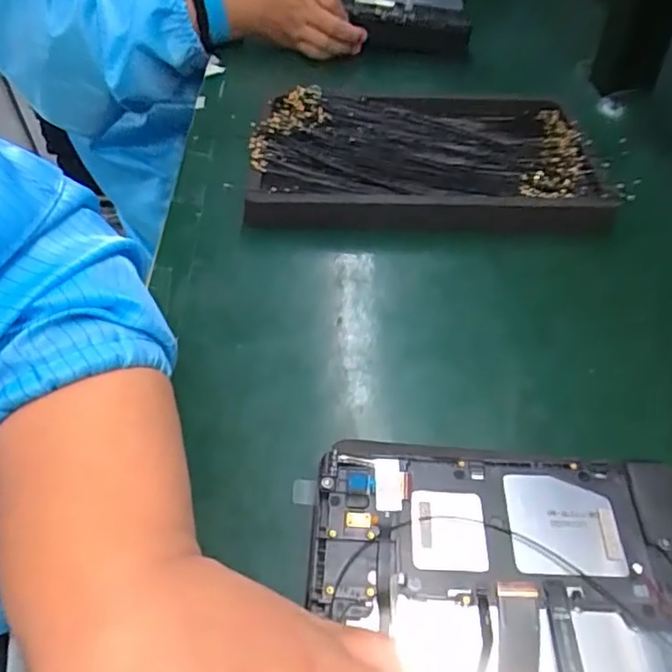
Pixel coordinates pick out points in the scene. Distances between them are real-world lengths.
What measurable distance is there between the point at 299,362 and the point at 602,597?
177 millimetres

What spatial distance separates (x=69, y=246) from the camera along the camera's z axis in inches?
8.72

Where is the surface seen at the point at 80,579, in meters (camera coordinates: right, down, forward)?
(-0.072, 0.069, 0.170)

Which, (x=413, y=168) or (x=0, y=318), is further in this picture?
(x=413, y=168)

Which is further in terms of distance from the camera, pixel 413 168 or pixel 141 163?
pixel 141 163

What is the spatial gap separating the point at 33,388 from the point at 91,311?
0.033 meters

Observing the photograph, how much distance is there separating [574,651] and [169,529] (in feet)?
0.467

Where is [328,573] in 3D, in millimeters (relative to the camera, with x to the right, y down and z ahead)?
(-3, 88, 223)

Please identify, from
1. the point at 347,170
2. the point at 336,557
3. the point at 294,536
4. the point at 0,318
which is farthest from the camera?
the point at 347,170

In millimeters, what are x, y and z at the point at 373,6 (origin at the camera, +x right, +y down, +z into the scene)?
(36, -315, 575)

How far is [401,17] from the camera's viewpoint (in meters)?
0.579

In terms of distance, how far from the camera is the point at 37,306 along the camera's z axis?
0.204m

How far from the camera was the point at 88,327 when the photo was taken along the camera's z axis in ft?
0.698

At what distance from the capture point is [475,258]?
1.288ft

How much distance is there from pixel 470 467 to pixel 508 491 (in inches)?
0.70

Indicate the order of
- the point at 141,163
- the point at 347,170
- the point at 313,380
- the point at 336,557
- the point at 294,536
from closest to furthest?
the point at 336,557 → the point at 294,536 → the point at 313,380 → the point at 347,170 → the point at 141,163

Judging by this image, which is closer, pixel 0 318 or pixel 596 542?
pixel 0 318

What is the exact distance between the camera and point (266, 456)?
0.290m

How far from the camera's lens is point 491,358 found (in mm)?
330

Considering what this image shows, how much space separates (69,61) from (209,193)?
0.962 feet

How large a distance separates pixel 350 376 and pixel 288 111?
252mm

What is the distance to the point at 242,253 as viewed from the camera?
1.286 ft

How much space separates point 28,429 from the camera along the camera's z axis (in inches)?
7.76
